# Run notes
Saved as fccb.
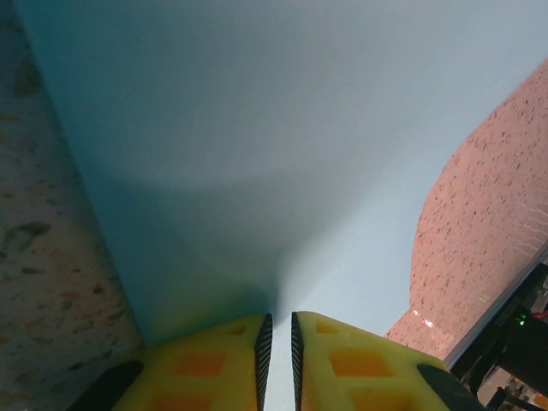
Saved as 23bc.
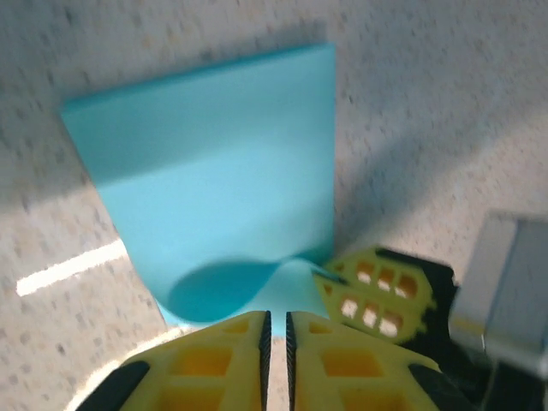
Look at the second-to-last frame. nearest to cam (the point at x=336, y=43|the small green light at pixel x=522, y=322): the point at x=336, y=43
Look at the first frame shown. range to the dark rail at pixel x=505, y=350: 0.317 m
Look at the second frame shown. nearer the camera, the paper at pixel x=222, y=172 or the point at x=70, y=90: the point at x=70, y=90
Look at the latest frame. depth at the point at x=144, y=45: 0.103 m
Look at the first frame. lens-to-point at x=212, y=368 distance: 0.063 m
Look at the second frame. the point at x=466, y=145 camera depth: 0.236 m
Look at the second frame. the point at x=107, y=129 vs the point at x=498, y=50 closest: the point at x=107, y=129
